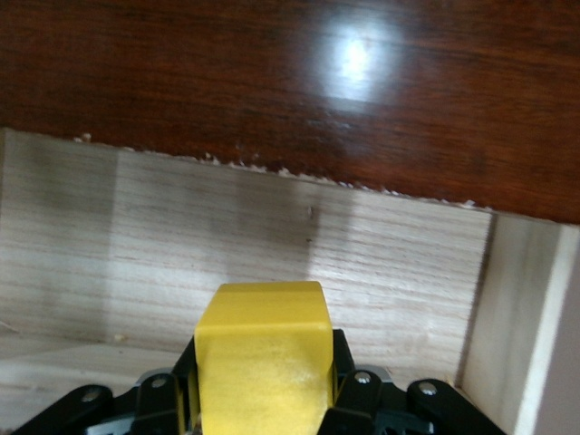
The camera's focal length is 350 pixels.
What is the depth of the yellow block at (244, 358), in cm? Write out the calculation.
Actual size ≈ 4.9 cm
Edges: (197, 358), (332, 358)
Size in the image = 332 - 197 = 135 px
Depth = focal length · actual size / size in the image = 350 · 4.9 / 135 = 12.7 cm
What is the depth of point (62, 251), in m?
0.219
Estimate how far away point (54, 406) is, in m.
0.102
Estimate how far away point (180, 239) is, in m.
0.221
